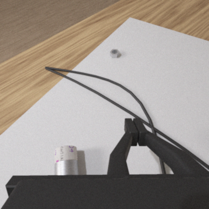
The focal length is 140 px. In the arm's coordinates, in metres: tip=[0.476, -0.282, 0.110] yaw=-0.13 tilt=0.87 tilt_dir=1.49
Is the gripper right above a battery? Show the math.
Battery: pixel (66, 161)
Going straight down, the gripper lands at: (126, 143)
Gap right in the image ≈ -0.069 m
Gap up in the image ≈ -0.024 m
Image right, in the arm's axes = (cos(yaw), sin(yaw)) = (cos(-0.13), sin(-0.13)) = (0.992, -0.130)
Image up, in the arm's axes = (-sin(yaw), cos(yaw)) = (0.130, 0.992)
Move = gap right * image right + gap up * image up = -0.069 * (0.992, -0.130) + (-0.024) * (0.130, 0.992) = (-0.072, -0.015) m
Goal = tip + move = (0.476, -0.282) + (-0.072, -0.015) = (0.404, -0.297) m
Length of the move = sqrt((-0.072)^2 + (-0.015)^2) = 0.074 m
Lined up (within 0.02 m)? 0.074 >= 0.02, so no
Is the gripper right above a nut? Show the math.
Nut: pixel (114, 52)
Going straight down, the gripper lands at: (126, 143)
Gap right in the image ≈ -0.007 m
Gap up in the image ≈ 0.178 m
Image right, in the arm's axes = (cos(yaw), sin(yaw)) = (cos(-0.13), sin(-0.13)) = (0.992, -0.130)
Image up, in the arm's axes = (-sin(yaw), cos(yaw)) = (0.130, 0.992)
Move = gap right * image right + gap up * image up = -0.007 * (0.992, -0.130) + 0.178 * (0.130, 0.992) = (0.016, 0.177) m
Goal = tip + move = (0.476, -0.282) + (0.016, 0.177) = (0.492, -0.105) m
Length of the move = sqrt(0.016^2 + 0.177^2) = 0.178 m
Lined up (within 0.02 m)? 0.178 >= 0.02, so no
